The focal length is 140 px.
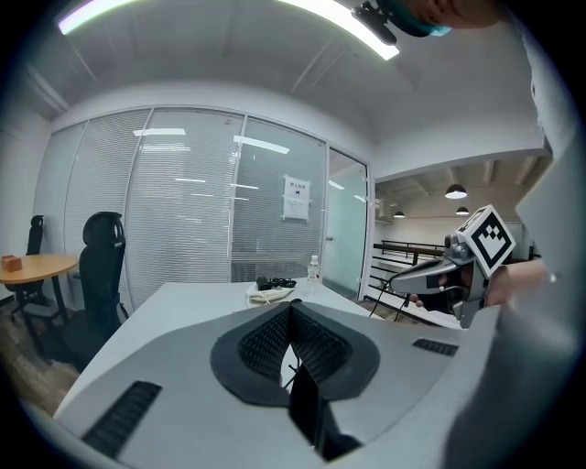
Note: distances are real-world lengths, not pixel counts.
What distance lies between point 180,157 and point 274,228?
120.6 centimetres

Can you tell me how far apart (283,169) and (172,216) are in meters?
1.232

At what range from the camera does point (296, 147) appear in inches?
60.02

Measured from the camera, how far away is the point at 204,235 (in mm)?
1173

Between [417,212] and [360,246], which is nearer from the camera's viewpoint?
[360,246]

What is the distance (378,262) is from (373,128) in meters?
2.735

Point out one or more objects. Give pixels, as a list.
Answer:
- black strip (303, 403)

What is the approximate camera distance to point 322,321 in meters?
0.075

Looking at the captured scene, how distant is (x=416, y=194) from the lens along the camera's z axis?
2.458 m

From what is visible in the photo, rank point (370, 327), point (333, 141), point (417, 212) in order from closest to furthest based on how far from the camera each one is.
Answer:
1. point (370, 327)
2. point (333, 141)
3. point (417, 212)

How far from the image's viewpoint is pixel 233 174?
124.6 centimetres

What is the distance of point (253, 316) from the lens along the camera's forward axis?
0.082 metres

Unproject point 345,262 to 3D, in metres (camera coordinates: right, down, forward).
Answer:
(0.915, 0.451, 2.186)

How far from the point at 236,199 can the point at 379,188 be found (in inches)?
117.37

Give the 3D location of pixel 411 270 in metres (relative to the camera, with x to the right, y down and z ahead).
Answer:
(0.211, 0.062, 0.192)

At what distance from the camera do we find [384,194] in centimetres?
296.4

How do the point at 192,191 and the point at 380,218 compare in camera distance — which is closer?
the point at 192,191

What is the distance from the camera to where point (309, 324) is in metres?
0.083
